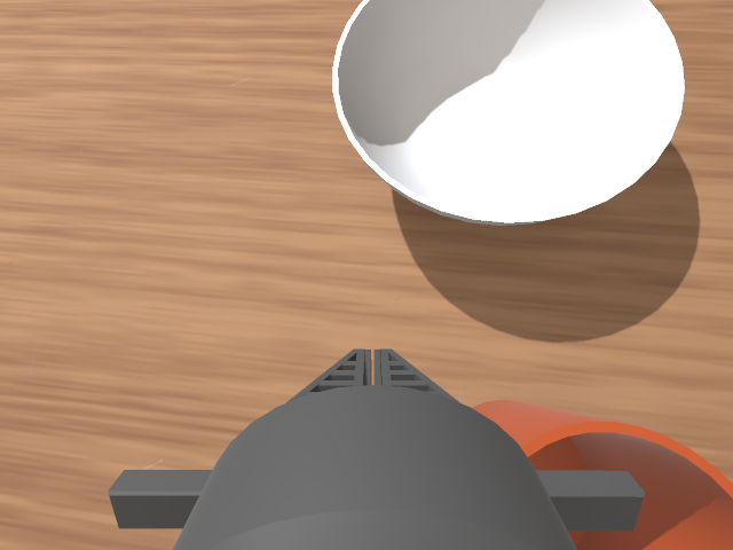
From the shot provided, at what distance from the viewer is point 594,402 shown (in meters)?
0.201

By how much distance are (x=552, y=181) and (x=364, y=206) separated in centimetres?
11.6

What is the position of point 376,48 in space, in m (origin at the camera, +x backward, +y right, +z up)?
(-0.229, 0.006, 0.141)

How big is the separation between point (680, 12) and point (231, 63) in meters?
0.333

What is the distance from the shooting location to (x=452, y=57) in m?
0.253

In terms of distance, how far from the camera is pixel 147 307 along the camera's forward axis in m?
0.236

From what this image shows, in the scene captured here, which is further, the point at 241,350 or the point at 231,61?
the point at 231,61

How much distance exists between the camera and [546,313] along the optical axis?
0.707 feet

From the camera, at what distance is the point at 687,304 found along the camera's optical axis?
0.691 feet

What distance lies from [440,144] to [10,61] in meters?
0.360

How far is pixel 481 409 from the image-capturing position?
18.7cm

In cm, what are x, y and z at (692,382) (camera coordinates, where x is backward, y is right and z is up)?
(-20.0, 17.8, -5.8)

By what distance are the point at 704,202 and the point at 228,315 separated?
30.4 cm

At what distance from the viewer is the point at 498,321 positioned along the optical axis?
216 millimetres

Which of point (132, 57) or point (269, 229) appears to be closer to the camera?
point (269, 229)

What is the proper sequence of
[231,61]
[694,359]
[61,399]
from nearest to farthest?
[694,359] → [61,399] → [231,61]

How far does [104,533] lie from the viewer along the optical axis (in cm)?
20.3
